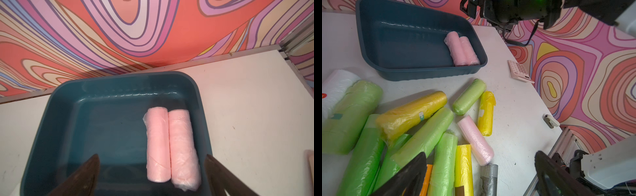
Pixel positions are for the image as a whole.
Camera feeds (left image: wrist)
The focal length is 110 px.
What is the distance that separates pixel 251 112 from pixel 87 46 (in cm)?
45.0

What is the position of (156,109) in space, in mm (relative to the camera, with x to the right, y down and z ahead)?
(12, 25, 250)

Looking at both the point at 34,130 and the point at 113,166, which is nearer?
the point at 113,166

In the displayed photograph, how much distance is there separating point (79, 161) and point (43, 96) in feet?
0.847

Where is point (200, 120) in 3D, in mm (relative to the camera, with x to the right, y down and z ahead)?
(96, 43, 218)

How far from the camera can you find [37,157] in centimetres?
23.8

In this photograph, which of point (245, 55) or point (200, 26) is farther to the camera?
point (245, 55)

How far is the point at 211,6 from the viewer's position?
0.784 ft

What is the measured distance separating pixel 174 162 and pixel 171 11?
295mm

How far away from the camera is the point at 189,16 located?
25.2cm

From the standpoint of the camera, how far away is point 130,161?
0.852ft

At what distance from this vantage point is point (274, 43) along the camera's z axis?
346 millimetres

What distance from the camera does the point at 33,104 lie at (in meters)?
0.362

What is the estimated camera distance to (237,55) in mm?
342

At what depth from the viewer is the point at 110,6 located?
22.1cm

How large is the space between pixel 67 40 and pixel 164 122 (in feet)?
0.988

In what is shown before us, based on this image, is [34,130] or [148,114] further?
[34,130]
